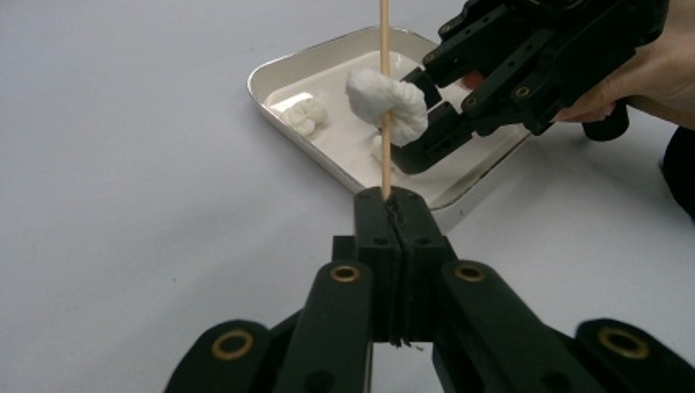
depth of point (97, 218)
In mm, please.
About 163 millimeters.
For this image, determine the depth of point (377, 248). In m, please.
About 0.08 meters.
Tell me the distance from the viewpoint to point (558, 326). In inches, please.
About 6 inches.
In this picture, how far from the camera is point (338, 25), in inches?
About 13 inches.
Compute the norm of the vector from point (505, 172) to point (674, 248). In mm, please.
About 92 millimeters.
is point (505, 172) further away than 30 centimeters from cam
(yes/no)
No.
